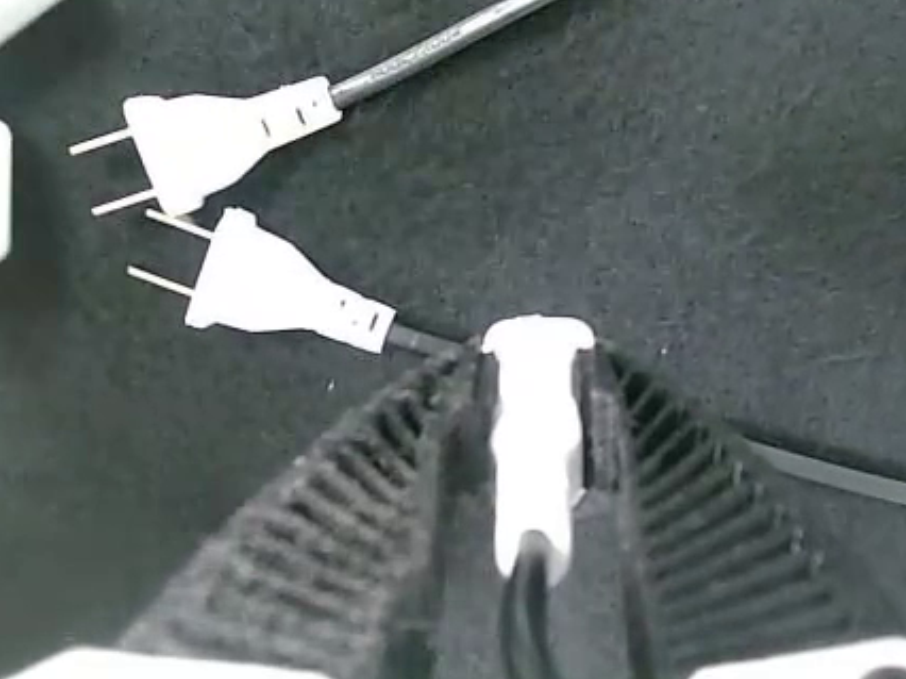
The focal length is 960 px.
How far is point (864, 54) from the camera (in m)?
0.18
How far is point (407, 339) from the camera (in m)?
0.20
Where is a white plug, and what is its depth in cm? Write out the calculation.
Position in the image: (198, 143)
Edge pixels: (201, 96), (211, 193)
Size in pixels = √((211 − 201)² + (193 − 96)²) = 98 px
Physical size ≈ 1.9 cm
Distance from the camera = focal length × physical size ÷ size in pixels = 960 × 1.9 ÷ 98 = 18.6 cm
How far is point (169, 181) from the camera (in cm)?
18.8
